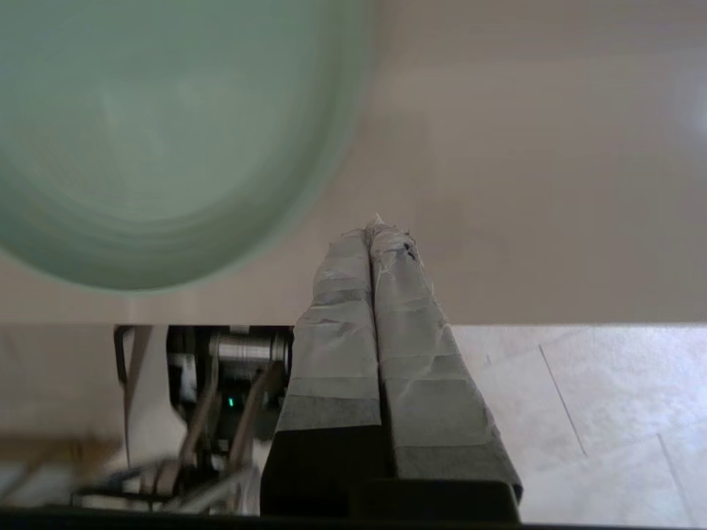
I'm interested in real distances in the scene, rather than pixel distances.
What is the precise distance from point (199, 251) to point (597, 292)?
0.590 ft

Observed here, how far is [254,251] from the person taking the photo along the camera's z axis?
20.0 centimetres

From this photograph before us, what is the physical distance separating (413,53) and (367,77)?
2.1cm

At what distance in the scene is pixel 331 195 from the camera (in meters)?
0.21

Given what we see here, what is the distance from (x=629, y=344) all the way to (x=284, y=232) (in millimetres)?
1180

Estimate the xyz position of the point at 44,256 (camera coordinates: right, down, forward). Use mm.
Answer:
(-143, -4, 211)

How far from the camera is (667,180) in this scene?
0.650 ft

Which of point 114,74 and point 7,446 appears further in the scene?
point 7,446

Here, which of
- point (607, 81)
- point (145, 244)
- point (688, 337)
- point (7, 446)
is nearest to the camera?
point (607, 81)

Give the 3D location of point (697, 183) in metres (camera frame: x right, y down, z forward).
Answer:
(0.139, -0.033, 0.198)

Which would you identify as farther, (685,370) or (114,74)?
(685,370)

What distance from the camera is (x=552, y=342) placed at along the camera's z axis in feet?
3.80

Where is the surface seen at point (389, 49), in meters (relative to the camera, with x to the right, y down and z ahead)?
(0.014, -0.087, 0.193)

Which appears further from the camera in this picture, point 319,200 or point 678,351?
point 678,351

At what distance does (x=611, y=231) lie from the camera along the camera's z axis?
8.07 inches

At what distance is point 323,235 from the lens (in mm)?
215

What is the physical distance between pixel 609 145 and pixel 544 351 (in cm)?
106.4

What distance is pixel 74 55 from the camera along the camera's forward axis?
0.20m

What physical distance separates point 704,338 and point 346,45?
49.65 inches

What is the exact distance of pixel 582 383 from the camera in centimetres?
117.8

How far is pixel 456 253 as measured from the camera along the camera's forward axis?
212mm

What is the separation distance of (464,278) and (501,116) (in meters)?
0.07

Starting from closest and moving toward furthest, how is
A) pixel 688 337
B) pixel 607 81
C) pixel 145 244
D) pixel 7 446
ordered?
pixel 607 81 < pixel 145 244 < pixel 688 337 < pixel 7 446
